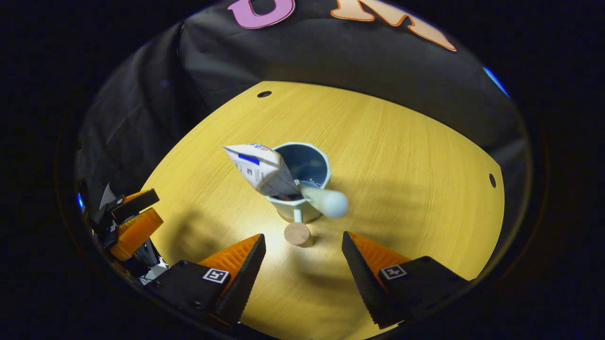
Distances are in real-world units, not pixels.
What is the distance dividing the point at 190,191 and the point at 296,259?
264mm

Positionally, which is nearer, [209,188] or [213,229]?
[213,229]

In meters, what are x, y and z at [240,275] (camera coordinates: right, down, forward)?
(-0.040, 0.073, 0.070)

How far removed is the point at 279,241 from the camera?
20.0cm

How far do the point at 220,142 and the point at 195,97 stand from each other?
0.75 metres

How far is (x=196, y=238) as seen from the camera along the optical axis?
0.674 feet

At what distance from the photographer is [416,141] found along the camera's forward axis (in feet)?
0.88

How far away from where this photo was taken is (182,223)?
222mm

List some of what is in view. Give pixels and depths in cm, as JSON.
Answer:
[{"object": "pale cup", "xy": [285, 209], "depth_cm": 14.0}, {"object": "white toothpaste tube", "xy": [263, 170], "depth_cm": 8.8}, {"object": "pale toothbrush", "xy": [325, 200], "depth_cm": 6.5}]

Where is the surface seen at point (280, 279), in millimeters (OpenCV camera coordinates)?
(-32, 169, 166)

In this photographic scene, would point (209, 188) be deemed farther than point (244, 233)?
Yes

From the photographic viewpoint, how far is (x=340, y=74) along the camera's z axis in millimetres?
384

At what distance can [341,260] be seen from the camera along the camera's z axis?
173mm

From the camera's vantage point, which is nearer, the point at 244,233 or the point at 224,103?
the point at 244,233

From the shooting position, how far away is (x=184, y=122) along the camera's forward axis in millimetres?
710

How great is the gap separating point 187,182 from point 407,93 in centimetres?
65.4

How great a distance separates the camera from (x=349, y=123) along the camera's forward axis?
0.32m

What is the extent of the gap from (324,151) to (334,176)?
0.06 metres
